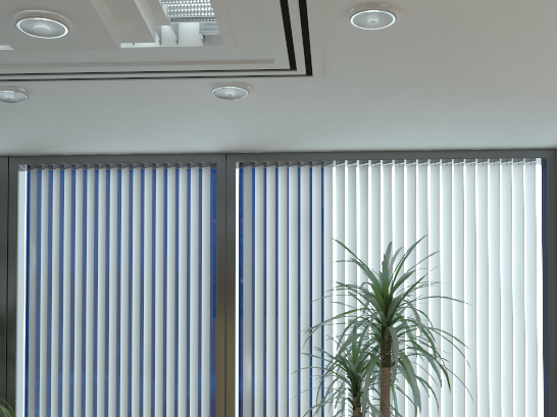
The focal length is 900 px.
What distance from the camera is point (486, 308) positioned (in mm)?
6098

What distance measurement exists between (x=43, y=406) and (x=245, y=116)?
2461mm

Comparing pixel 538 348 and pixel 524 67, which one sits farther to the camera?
pixel 538 348

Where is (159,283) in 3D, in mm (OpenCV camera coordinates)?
(-829, 524, 6303)

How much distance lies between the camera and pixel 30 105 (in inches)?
213

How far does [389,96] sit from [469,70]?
0.54 metres

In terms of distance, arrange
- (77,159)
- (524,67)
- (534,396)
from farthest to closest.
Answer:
(77,159) > (534,396) > (524,67)

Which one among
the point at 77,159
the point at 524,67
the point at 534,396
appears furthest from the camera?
the point at 77,159

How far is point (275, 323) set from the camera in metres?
6.23

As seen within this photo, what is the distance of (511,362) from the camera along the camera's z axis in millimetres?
6006

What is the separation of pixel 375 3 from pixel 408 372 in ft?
6.50

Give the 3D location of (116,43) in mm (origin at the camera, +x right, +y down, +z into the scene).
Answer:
(-688, -690, 4052)

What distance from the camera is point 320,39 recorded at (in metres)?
4.42

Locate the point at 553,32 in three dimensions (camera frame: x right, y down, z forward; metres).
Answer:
(1.28, -0.80, 4.36)

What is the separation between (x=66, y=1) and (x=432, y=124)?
272 centimetres

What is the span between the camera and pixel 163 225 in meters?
6.44

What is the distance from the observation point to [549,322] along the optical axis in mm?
5954

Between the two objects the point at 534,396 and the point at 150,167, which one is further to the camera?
the point at 150,167

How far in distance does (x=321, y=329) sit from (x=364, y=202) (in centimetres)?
93

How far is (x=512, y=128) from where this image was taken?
5.79 meters

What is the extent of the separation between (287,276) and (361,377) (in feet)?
4.79

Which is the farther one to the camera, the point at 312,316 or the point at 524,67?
the point at 312,316

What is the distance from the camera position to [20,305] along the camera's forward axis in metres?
6.32
